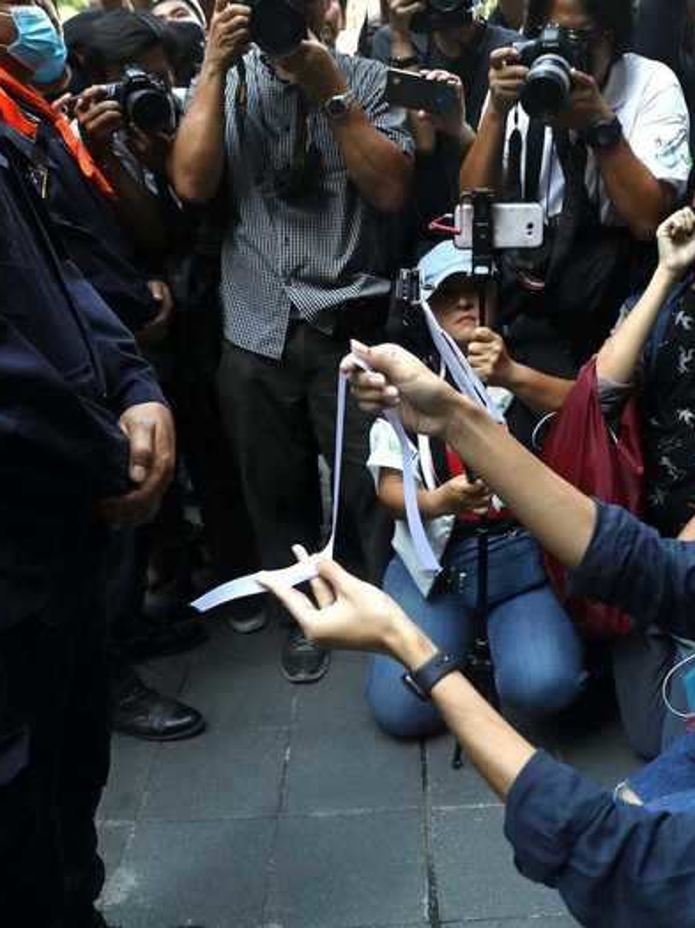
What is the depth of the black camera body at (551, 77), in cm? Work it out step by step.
Opposite edges: (548, 26), (548, 118)
Actual size ≈ 24.6 cm
Size in pixels = 118 − 26 = 92 px
Focal length ≈ 960 px
Distance from the camera = focal length × actual size / size in pixels = 960 × 24.6 / 92 = 256.7 cm
